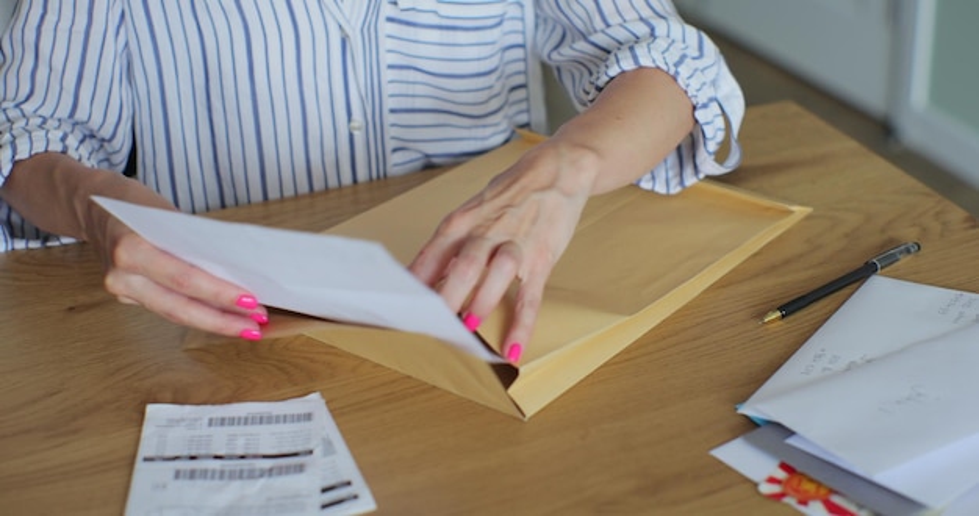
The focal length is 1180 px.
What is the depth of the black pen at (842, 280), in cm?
102.1
